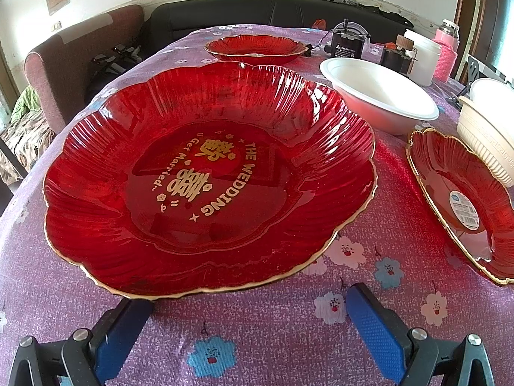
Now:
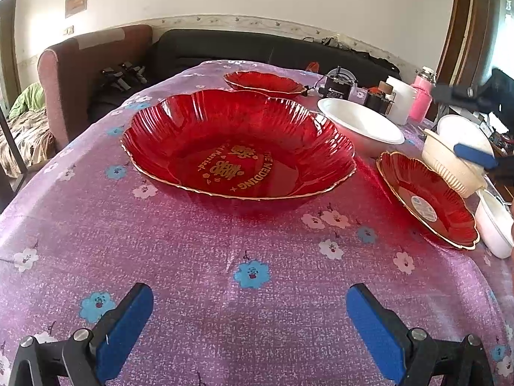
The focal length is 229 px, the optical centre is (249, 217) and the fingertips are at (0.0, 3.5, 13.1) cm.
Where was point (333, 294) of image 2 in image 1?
[325, 380]
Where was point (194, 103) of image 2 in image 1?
[152, 92]
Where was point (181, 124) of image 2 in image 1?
[130, 124]
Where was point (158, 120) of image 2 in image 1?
[97, 128]
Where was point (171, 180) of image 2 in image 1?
[111, 215]
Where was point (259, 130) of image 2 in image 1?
[241, 113]
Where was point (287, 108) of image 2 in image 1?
[276, 80]
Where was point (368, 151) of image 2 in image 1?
[392, 130]
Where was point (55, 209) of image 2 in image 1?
[13, 262]
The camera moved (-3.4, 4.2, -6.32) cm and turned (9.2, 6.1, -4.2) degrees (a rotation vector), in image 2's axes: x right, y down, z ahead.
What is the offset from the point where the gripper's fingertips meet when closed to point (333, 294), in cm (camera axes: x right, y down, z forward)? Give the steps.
Match in image 1: (325, 380)
Lens distortion: too large to triangulate
Depth by eye ≈ 13.8 cm
Right of the camera ≈ 5.5 cm
Down from the camera ≈ 5.1 cm
From the fingertips = (right, down, depth) - fingertips = (5.5, 5.1, 13.8) - (0.0, 3.5, 13.1) = (5.5, 1.6, 0.7) cm
Would closing now pinch that exact spot? no
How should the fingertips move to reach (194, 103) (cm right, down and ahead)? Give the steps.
Match in image 1: (152, 92)
Lens distortion: too large to triangulate
Depth by eye ≈ 22.6 cm
Right of the camera ≈ -6.1 cm
Down from the camera ≈ -12.6 cm
From the fingertips = (right, down, depth) - fingertips = (-6.1, -12.6, 22.6) - (0.0, 3.5, 13.1) = (-6.1, -16.1, 9.5) cm
Would closing now pinch that exact spot? no
